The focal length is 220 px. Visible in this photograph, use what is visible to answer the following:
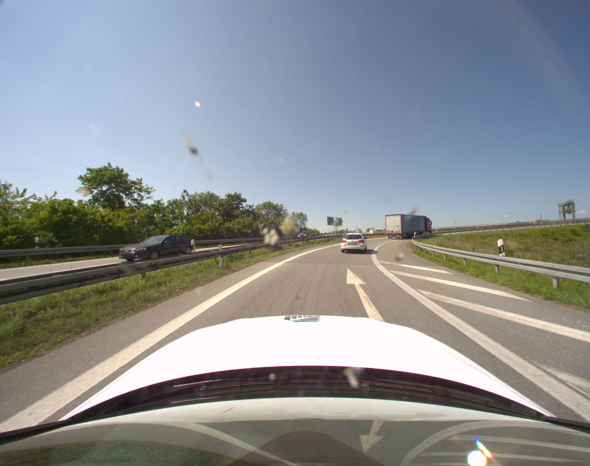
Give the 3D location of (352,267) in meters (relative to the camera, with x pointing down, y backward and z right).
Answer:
(1.54, -9.68, 2.32)

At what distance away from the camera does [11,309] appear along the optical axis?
4.14 meters

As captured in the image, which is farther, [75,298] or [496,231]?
[496,231]

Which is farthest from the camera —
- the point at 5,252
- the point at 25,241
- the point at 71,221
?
the point at 71,221

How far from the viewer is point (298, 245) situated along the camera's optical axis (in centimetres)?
2262

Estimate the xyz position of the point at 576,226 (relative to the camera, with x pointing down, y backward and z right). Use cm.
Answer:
(-110, -4908, 6167)

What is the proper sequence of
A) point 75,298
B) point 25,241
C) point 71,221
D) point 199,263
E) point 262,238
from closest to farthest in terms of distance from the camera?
1. point 75,298
2. point 199,263
3. point 25,241
4. point 71,221
5. point 262,238

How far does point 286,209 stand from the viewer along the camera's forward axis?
55.6 meters

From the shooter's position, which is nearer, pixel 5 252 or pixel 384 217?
pixel 5 252

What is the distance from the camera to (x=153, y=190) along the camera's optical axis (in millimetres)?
26878

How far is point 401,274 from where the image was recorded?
26.2 ft

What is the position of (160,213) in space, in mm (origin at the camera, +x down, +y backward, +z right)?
(-2552, -30589, -19165)

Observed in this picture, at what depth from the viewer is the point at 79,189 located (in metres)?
21.9

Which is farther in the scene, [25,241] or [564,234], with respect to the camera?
[564,234]

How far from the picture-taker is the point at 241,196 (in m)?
45.3

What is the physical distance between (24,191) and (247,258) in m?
18.2

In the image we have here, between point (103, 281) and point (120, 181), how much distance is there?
84.0ft

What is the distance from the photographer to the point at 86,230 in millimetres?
15139

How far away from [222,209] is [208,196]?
3382 millimetres

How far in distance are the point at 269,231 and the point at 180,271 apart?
108 feet

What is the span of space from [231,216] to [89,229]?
2557 centimetres

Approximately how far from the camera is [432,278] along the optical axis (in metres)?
7.30

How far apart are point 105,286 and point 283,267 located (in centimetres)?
594
